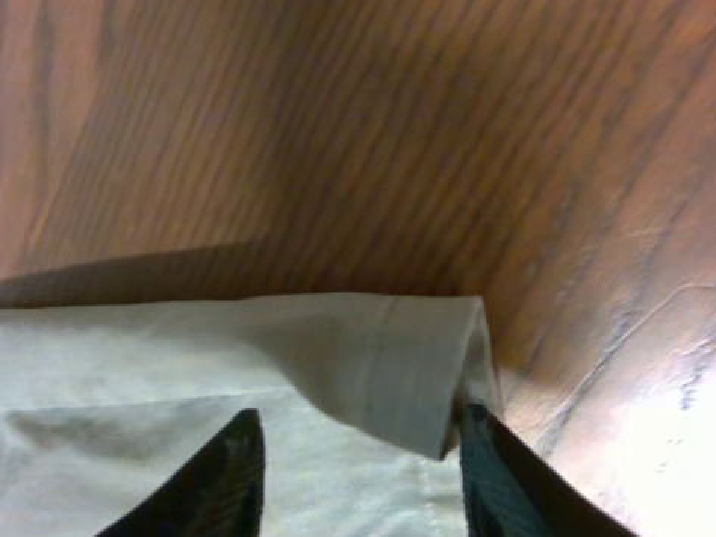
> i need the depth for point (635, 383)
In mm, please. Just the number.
105
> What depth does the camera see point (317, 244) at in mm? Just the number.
125
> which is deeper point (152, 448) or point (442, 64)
point (152, 448)
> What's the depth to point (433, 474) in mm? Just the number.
125
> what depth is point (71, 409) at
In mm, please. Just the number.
164
